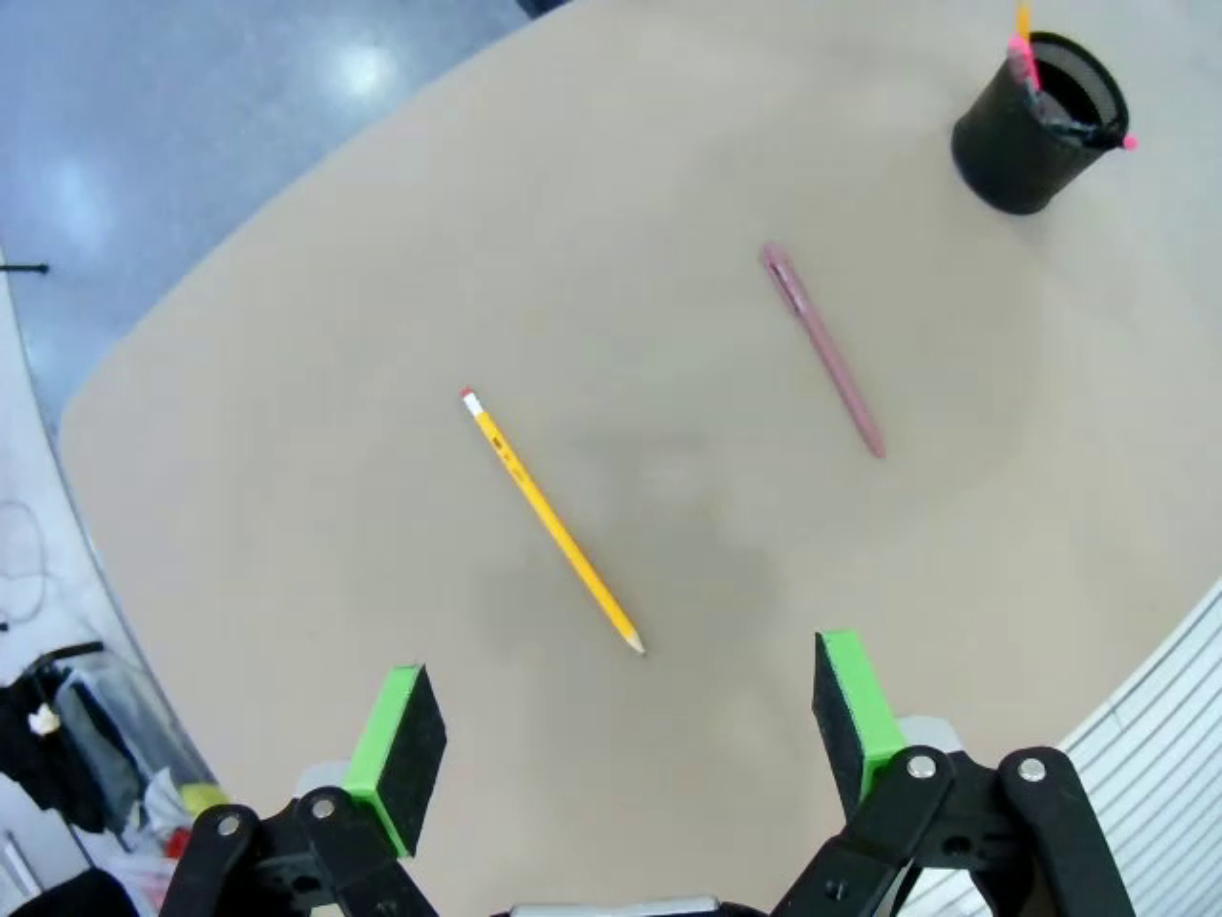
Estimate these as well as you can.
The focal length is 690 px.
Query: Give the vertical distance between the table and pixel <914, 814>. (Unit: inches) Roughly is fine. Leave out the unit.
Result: 12
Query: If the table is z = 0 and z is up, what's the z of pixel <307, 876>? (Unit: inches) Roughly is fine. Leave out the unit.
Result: 12
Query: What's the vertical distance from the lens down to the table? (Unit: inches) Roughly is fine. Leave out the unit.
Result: 15
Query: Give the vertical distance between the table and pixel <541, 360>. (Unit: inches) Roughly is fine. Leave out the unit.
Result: 0
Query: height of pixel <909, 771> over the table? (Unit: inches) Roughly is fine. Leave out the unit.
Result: 12
